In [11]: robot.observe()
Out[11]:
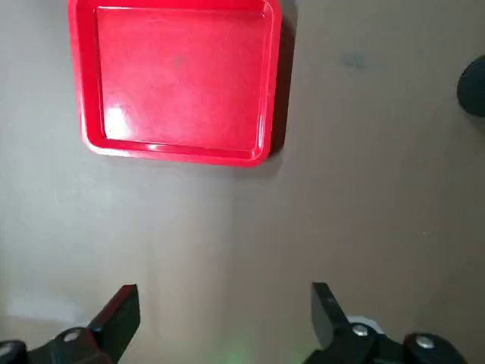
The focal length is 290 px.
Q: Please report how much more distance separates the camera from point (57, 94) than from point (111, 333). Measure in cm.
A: 41 cm.
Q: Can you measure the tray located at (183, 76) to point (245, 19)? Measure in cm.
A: 13 cm.
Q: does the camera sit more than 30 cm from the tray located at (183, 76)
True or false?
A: True.
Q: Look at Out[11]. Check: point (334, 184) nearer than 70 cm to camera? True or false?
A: True.
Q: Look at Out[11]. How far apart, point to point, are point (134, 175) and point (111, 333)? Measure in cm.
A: 47 cm.
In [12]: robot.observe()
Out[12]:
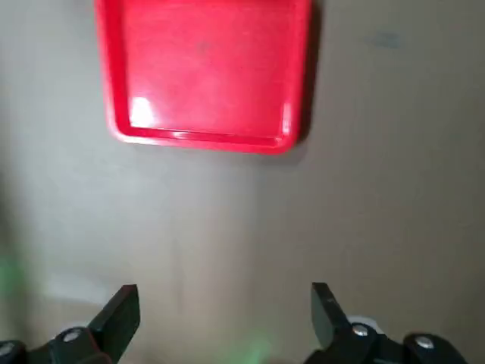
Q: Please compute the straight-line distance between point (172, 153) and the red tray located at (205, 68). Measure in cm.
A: 16 cm.
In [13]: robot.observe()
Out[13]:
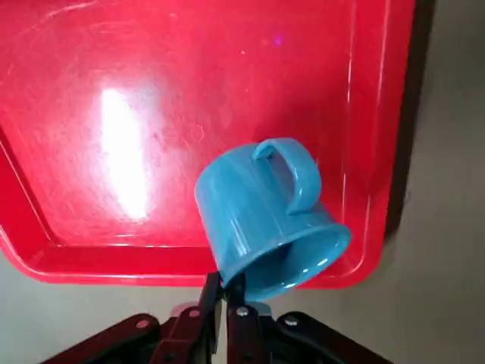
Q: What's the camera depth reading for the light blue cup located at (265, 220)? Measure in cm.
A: 13 cm.
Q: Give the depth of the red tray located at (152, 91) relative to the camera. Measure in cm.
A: 21 cm.
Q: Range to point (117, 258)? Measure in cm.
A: 28 cm.
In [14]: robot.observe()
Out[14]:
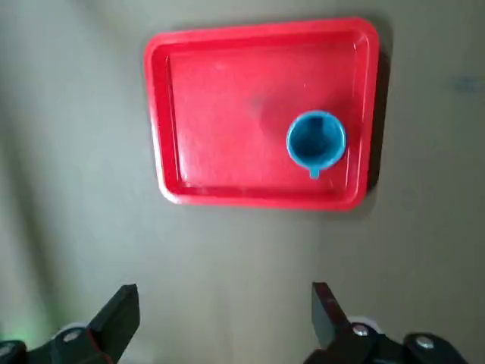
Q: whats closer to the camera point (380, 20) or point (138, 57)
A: Point (380, 20).
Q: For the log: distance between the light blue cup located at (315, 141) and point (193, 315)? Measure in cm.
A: 43 cm.
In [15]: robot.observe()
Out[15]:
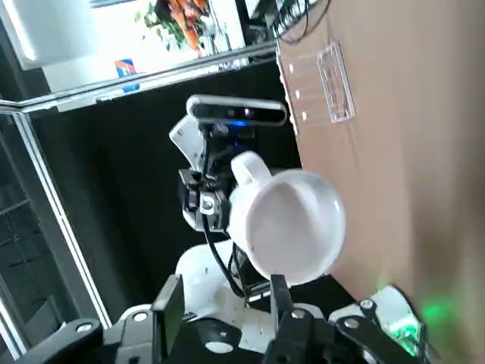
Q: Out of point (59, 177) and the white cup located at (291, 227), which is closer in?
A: The white cup located at (291, 227).
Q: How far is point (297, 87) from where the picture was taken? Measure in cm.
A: 103 cm.
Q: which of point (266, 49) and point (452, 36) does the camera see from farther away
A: Point (266, 49).
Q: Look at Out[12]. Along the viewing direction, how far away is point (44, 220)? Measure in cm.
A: 66 cm.
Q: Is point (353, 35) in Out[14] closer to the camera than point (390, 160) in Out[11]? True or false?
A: True.
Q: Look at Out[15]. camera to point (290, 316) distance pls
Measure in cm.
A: 11 cm.
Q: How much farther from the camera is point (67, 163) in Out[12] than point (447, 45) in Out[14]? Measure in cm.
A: 22 cm.
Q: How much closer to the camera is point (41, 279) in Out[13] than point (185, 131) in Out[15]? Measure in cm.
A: 7 cm.
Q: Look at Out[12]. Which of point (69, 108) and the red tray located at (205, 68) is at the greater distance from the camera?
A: Point (69, 108).
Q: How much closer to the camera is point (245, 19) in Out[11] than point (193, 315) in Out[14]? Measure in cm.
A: 15 cm.
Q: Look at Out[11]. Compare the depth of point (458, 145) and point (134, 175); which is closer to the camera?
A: Point (458, 145).
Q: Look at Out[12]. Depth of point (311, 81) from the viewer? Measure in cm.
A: 46 cm.
